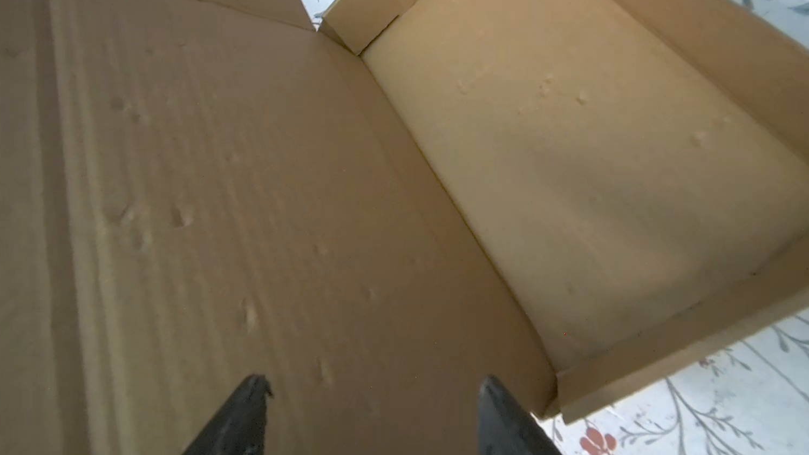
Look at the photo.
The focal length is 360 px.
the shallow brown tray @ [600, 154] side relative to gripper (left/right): right
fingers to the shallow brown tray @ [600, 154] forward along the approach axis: 14 cm
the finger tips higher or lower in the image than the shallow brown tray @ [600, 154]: lower
